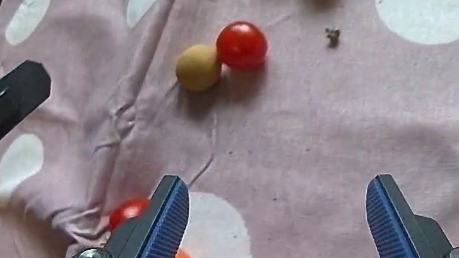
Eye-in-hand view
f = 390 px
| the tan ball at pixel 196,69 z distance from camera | 211mm |
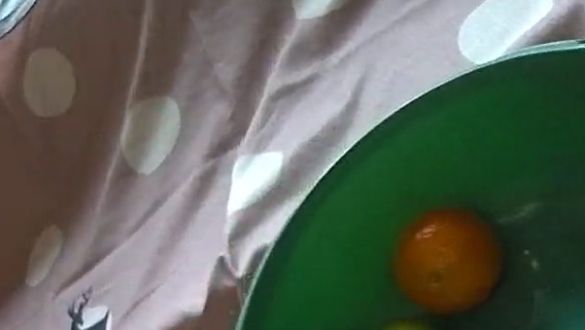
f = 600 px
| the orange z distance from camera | 240mm |
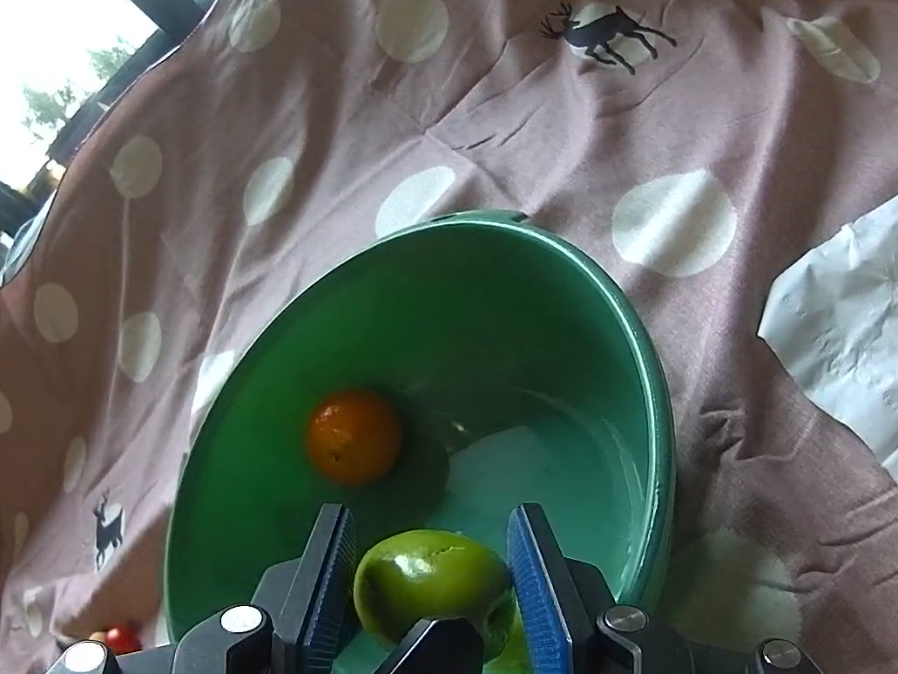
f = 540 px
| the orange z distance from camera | 233mm |
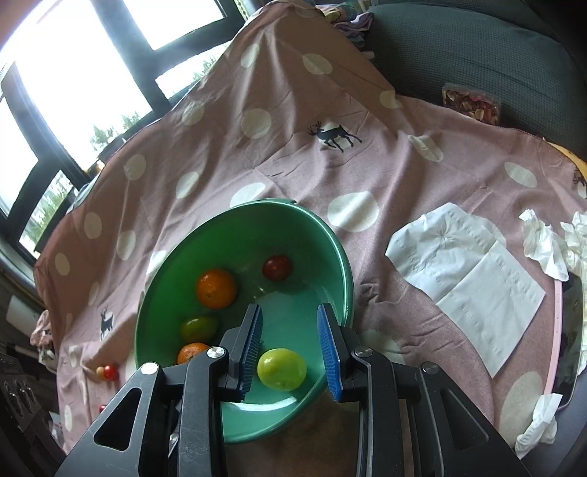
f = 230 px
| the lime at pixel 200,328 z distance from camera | 212mm |
